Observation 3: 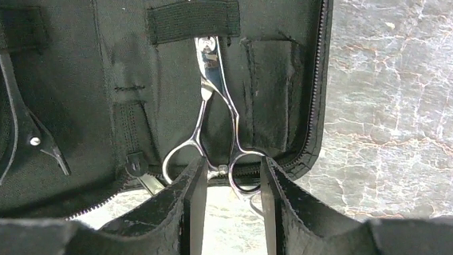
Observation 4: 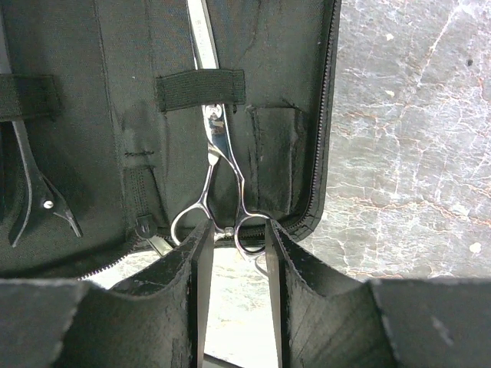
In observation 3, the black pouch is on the left.
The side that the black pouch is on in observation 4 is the left.
